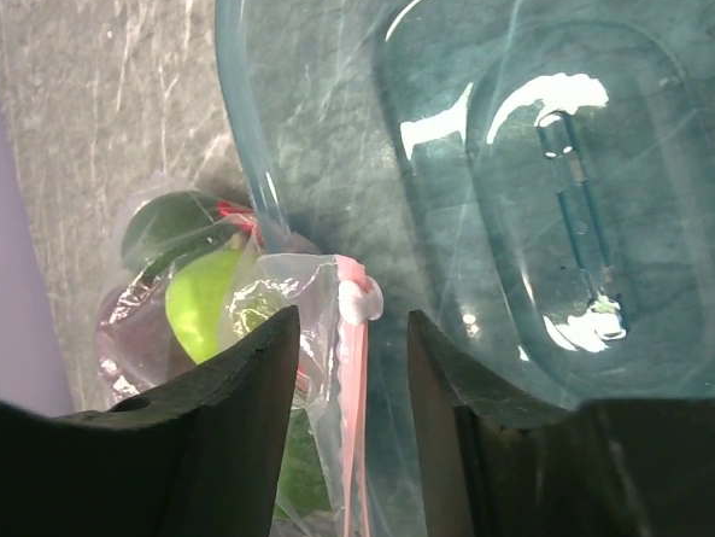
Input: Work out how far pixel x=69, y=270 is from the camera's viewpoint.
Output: 602 mm.
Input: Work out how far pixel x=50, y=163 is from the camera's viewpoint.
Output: 570 mm.
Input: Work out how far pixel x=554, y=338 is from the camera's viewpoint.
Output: 236 mm.
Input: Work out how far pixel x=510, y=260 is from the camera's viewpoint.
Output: 242 mm.
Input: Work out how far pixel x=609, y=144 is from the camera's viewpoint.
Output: 203 mm.
